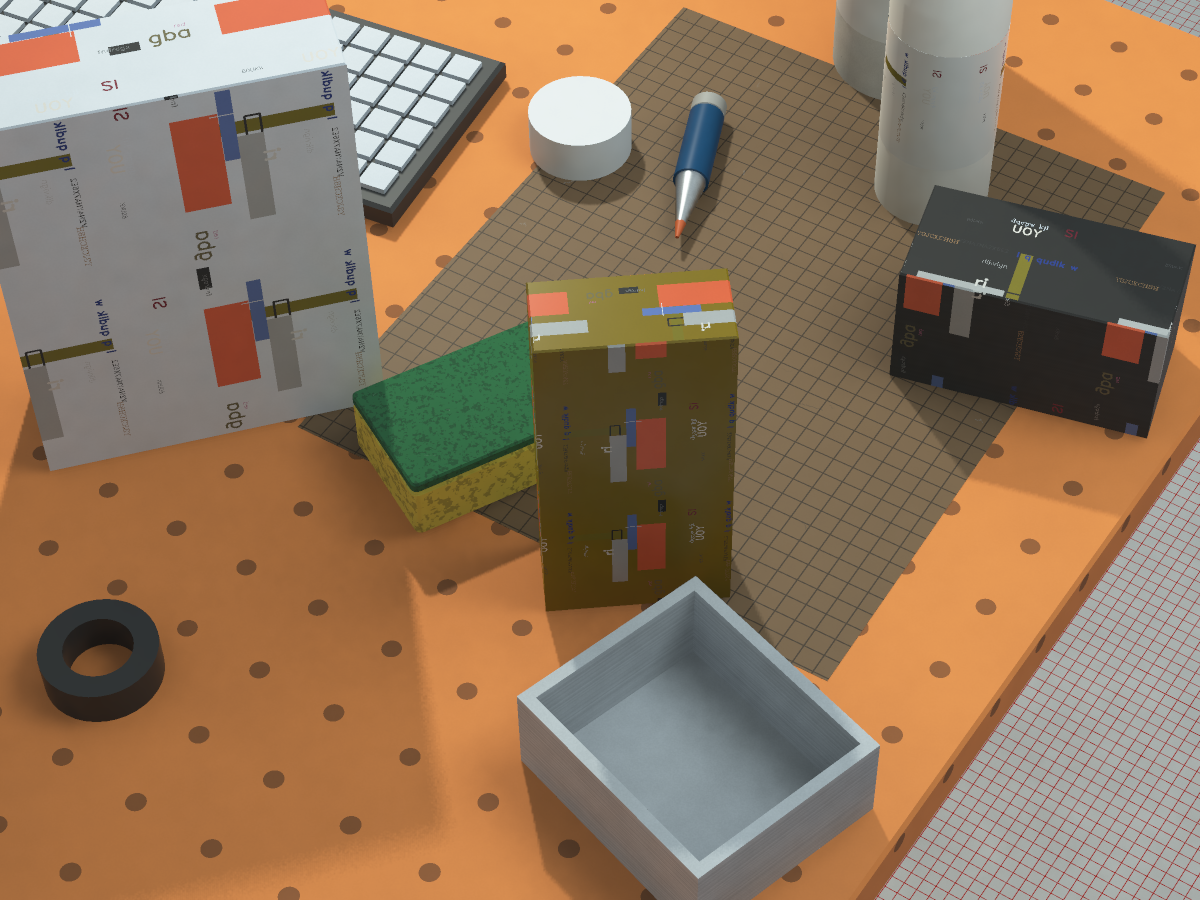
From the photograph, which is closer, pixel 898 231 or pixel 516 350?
pixel 516 350

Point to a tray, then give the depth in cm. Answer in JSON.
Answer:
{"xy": [697, 751], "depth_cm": 116.4}

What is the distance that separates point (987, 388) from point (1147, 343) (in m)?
0.09

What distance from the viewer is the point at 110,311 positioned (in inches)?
47.73

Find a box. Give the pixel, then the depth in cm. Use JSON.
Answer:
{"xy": [1039, 310], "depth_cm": 124.3}

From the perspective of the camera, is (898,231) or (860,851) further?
(898,231)

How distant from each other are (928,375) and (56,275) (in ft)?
1.39

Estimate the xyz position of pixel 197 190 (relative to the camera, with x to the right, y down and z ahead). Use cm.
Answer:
(-17.8, -11.5, 117.2)

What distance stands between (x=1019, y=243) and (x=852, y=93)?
21.3 cm

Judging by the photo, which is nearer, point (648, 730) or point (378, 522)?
point (648, 730)

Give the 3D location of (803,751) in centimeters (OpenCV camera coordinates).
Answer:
(8.9, 13.2, 116.0)

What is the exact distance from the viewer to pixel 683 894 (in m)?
1.09

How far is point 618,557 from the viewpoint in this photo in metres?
1.19

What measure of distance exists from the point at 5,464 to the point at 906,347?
1.447ft

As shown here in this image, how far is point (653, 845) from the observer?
3.578 ft

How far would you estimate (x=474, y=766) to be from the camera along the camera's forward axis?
1.17 meters

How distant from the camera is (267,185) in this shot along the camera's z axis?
1.18 meters

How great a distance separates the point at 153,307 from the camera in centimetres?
121.8

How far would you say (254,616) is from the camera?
122.1 cm
